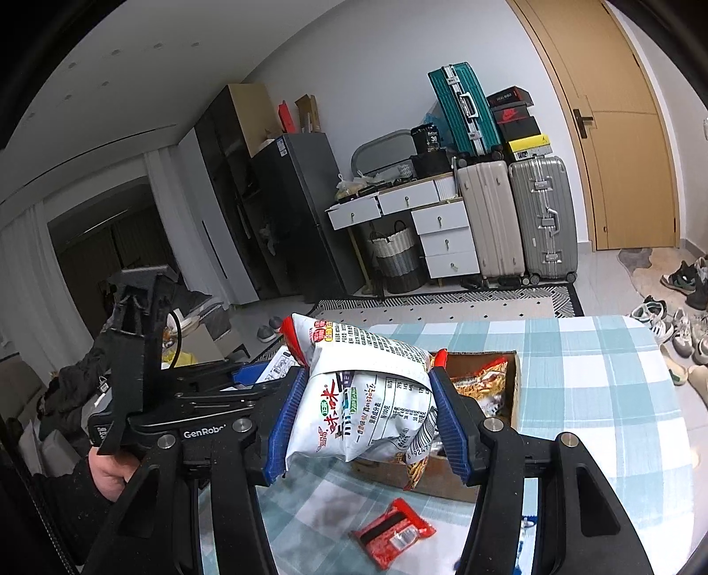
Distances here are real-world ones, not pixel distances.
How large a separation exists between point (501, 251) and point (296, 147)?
1.882 m

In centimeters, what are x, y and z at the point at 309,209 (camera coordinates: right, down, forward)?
(-48.9, -82.7, 221.1)

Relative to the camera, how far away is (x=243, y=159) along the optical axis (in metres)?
2.379

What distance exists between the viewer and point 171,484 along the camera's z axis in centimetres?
4.5

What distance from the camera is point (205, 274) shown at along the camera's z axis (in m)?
3.437

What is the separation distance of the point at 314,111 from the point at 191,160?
1.943m

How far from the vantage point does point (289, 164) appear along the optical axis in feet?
6.805

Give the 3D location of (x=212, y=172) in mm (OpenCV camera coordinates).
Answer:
(-1931, -1667, 2705)

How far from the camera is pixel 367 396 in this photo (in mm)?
106

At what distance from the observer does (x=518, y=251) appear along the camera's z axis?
5.280 ft

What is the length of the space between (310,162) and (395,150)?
0.760 m

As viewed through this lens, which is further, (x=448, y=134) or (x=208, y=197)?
(x=208, y=197)

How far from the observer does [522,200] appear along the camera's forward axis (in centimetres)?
142.5

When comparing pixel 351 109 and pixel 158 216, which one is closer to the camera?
pixel 351 109

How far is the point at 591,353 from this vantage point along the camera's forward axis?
0.376 meters

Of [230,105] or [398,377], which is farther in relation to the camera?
[230,105]

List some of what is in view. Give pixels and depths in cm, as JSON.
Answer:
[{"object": "white snack bag", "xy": [367, 398], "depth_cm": 10.6}]

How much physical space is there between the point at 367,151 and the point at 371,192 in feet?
1.789
